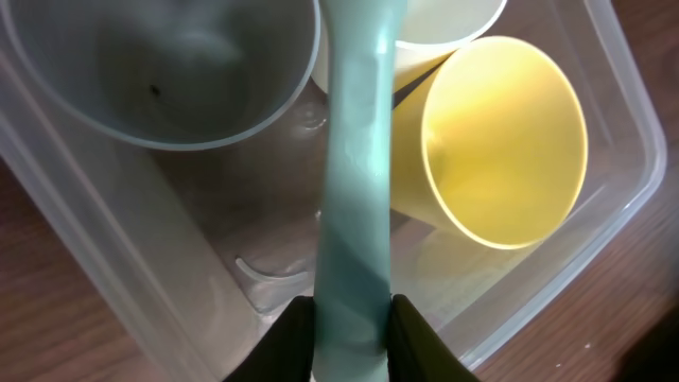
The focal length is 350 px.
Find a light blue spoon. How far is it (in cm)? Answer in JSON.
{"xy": [352, 295], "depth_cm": 8.4}
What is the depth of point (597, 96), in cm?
26.2
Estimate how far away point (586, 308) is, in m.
0.253
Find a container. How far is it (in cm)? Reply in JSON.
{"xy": [173, 222], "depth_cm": 16.9}
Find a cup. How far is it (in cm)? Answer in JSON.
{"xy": [489, 134], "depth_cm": 16.5}
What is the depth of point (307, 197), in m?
0.190
